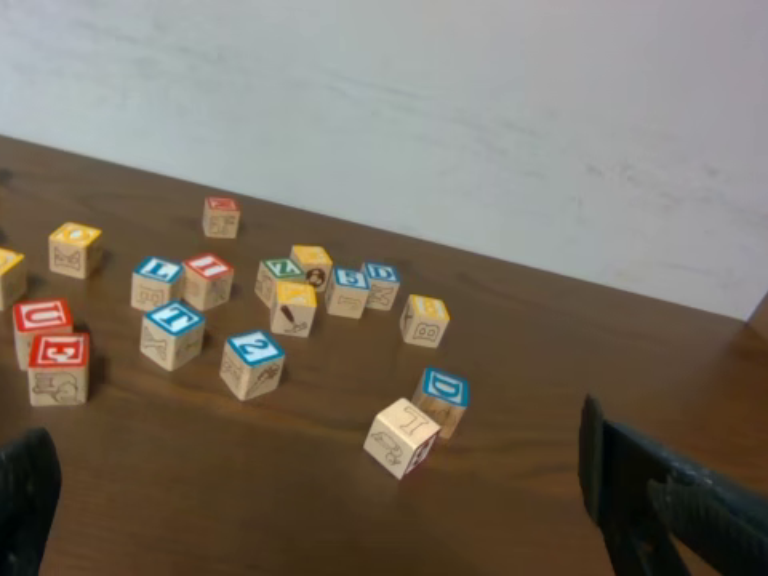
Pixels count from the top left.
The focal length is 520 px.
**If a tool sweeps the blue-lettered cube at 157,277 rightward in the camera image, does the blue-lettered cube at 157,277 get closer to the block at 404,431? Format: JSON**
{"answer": "yes"}

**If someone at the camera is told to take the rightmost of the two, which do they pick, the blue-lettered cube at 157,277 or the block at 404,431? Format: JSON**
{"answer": "the block"}

